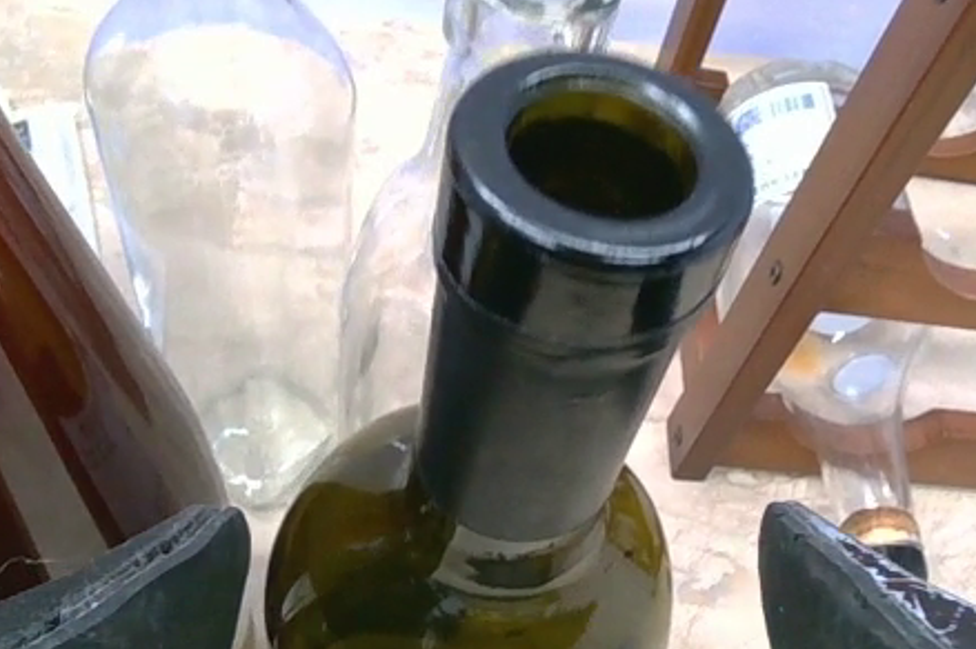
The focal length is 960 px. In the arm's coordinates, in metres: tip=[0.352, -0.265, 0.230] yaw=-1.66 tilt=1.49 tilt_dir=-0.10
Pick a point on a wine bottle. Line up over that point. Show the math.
Wine bottle: pixel (467, 565)
Spot straight below the gripper: (500, 526)
Error right in the picture ≈ -0.005 m
Error up in the picture ≈ -0.009 m
Picture right, in the arm's axes = (cos(yaw), sin(yaw)) = (cos(-1.66), sin(-1.66)) = (-0.089, -0.996)
Picture up, in the arm's axes = (-sin(yaw), cos(yaw)) = (0.996, -0.089)
Move = error right · picture right + error up · picture up = -0.005 · (-0.089, -0.996) + (-0.009) · (0.996, -0.089) = (-0.009, 0.006) m
Target = tip + move = (0.352, -0.265) + (-0.009, 0.006) = (0.343, -0.259) m
Distance to move = √((-0.009)² + 0.006²) = 0.011 m
Lined up to begin with (within 0.02 m)? 0.011 < 0.02, so yes
